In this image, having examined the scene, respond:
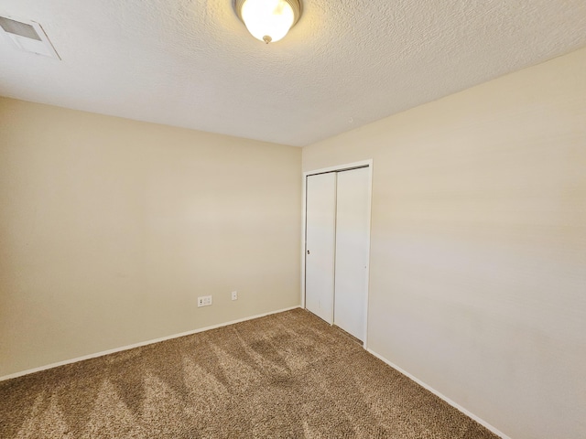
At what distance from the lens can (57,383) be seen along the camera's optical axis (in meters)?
1.95

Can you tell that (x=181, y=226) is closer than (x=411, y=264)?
No

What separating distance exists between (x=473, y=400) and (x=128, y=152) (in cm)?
370

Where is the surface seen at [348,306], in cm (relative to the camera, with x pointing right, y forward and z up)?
(69, 286, -109)

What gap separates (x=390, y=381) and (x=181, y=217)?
8.81 ft

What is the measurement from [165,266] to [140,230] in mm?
471

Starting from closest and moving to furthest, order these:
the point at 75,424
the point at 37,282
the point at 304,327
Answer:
the point at 75,424 < the point at 37,282 < the point at 304,327

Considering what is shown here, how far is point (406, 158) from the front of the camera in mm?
2115

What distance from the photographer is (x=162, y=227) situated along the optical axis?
2.56m

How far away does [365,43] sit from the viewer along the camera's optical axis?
48.5 inches

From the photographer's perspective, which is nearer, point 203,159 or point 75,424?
point 75,424

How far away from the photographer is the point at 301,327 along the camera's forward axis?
117 inches

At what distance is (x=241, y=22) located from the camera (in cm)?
110

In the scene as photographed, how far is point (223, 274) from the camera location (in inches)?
116

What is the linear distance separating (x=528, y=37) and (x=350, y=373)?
264 cm

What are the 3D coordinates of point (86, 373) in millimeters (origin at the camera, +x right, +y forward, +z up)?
(-1869, 2076, -1397)

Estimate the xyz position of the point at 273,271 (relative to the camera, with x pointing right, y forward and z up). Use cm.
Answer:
(-29, 333, -75)

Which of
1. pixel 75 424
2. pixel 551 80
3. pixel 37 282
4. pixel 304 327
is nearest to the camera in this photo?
pixel 551 80

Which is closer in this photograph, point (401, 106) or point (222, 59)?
point (222, 59)

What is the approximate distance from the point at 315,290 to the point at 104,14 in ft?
10.7

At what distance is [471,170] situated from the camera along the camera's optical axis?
1.68 m

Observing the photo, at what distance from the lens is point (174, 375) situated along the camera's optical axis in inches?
81.7

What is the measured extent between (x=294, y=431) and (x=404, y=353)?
3.97ft
